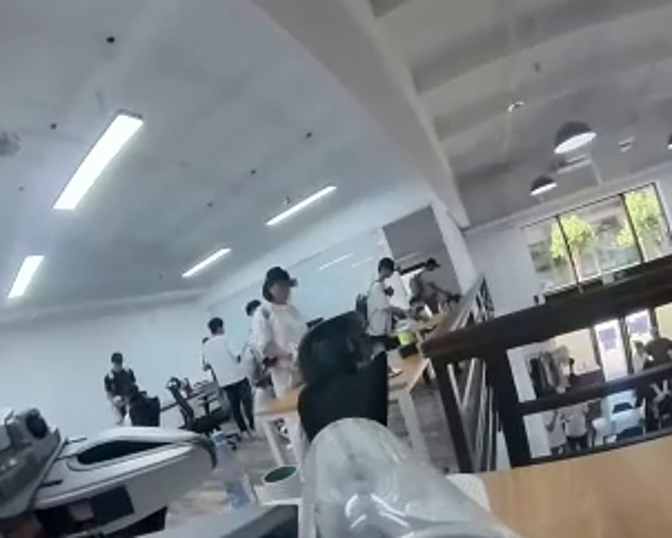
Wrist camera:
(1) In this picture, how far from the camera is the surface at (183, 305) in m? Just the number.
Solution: 6.45
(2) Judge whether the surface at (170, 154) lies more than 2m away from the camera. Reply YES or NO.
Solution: YES
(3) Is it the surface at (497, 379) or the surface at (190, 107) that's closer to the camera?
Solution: surface at (497, 379)
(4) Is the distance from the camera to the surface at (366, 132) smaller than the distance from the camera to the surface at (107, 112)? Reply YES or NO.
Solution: NO
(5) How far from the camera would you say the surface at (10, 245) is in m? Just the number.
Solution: 3.55
